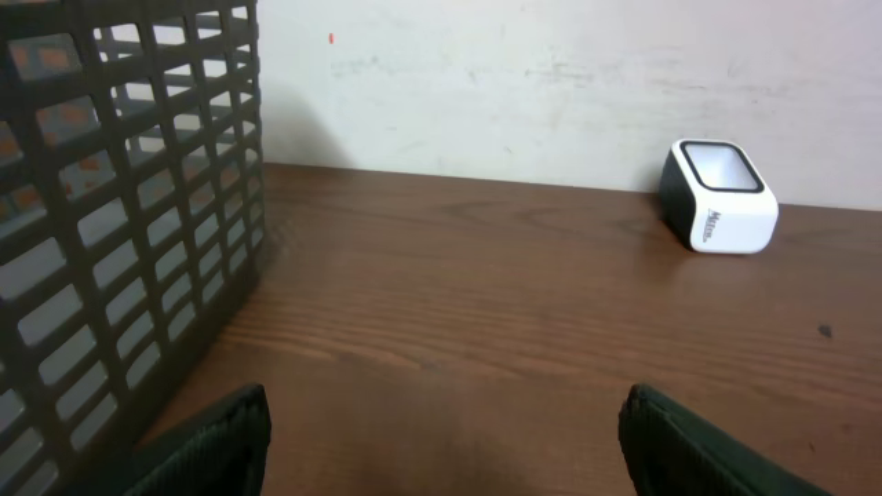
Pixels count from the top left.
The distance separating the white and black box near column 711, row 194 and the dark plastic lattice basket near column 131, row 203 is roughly 49.1cm.
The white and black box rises 8.6cm from the table.
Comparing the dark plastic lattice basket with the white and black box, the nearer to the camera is the dark plastic lattice basket.
